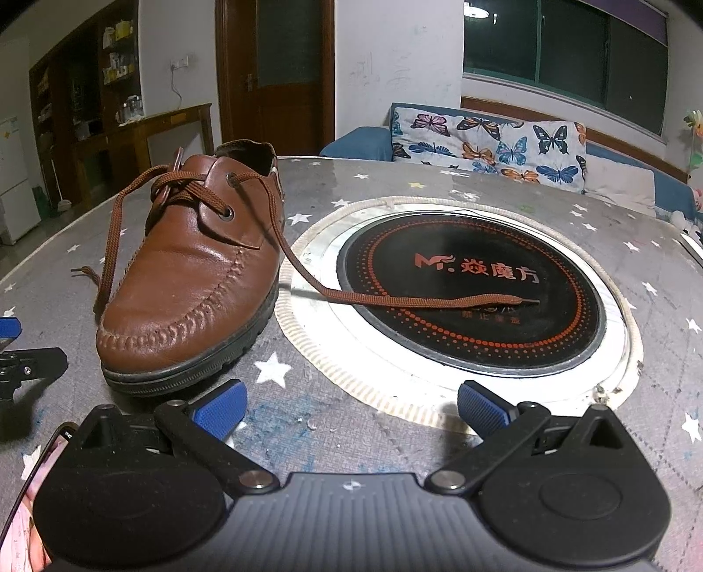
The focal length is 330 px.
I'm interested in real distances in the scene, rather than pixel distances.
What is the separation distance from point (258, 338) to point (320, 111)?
2.371 meters

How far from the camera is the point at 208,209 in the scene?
177mm

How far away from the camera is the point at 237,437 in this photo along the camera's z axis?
136mm

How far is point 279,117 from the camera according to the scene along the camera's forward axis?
2.168m

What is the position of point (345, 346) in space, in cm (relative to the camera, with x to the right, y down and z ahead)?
(-0.4, 2.4, 18.6)

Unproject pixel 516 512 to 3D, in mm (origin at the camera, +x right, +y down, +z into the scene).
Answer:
(28, 36, 42)

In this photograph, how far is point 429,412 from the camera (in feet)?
0.491

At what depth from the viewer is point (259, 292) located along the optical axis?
0.183m

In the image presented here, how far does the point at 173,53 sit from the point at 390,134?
1.895 meters

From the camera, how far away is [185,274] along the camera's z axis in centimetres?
16.0

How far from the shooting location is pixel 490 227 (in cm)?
32.8

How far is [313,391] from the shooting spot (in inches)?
6.26

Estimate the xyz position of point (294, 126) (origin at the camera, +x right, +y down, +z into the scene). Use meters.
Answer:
(-0.435, -1.351, 2.185)

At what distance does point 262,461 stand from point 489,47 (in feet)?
9.651

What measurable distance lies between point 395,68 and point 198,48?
1.475m

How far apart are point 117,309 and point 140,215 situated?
31.5 centimetres

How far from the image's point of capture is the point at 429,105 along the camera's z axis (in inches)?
66.81

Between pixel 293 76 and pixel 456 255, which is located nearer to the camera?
pixel 456 255

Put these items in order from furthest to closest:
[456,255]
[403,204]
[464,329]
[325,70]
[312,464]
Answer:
[325,70], [403,204], [456,255], [464,329], [312,464]

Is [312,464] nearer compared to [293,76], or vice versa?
[312,464]

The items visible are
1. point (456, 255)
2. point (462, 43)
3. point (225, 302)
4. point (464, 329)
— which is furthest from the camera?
point (462, 43)

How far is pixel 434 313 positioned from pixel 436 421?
8.6 cm

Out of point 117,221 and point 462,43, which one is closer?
point 117,221
